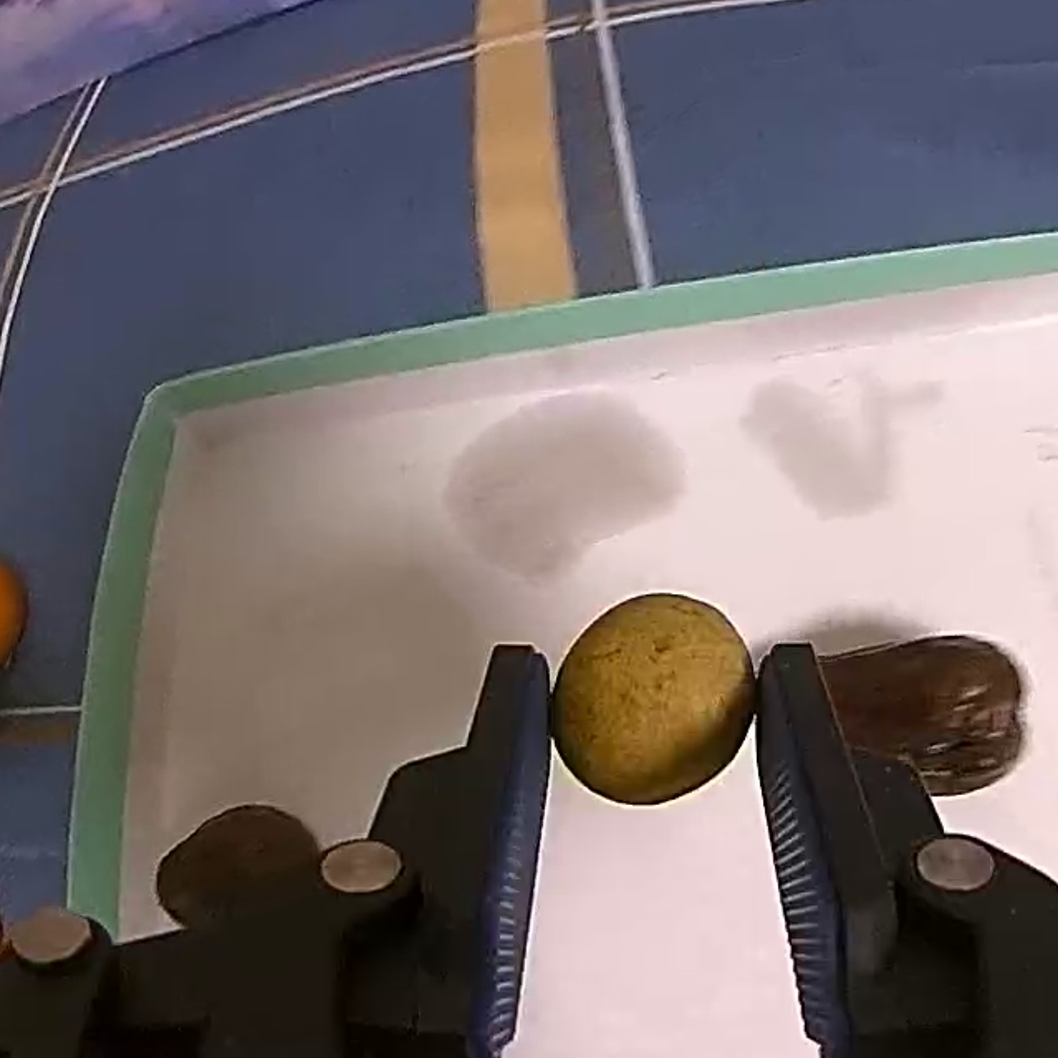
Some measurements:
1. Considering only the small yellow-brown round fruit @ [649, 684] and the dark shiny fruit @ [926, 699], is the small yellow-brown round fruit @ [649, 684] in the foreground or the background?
The foreground.
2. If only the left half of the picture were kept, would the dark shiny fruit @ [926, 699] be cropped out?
Yes.
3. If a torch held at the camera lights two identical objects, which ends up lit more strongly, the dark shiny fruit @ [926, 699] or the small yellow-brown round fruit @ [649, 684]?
The small yellow-brown round fruit.
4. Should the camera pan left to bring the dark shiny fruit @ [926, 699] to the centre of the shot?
No.
